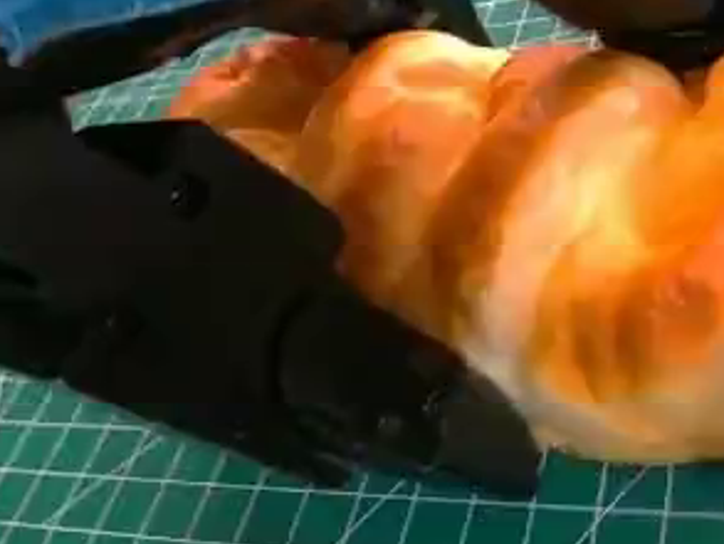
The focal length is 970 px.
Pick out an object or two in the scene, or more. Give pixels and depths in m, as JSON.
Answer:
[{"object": "bread", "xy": [574, 243], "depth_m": 0.124}]

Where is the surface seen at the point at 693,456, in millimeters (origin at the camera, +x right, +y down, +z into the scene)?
(44, 25, 128)

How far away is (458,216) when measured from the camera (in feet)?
0.420

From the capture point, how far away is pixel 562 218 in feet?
0.409

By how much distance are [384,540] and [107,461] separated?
63 mm

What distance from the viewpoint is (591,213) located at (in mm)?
125

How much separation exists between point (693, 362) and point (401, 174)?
4.6 cm

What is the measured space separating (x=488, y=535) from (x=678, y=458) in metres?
0.031

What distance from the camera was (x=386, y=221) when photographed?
5.22 inches

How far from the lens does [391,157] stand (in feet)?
0.439

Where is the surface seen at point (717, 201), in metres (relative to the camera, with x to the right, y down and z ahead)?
(0.046, -0.009, 0.120)

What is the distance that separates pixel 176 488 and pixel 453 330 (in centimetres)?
7.2

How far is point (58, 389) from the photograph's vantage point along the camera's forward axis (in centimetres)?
21.0

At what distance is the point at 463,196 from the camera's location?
0.422ft

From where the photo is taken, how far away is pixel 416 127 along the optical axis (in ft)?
0.441
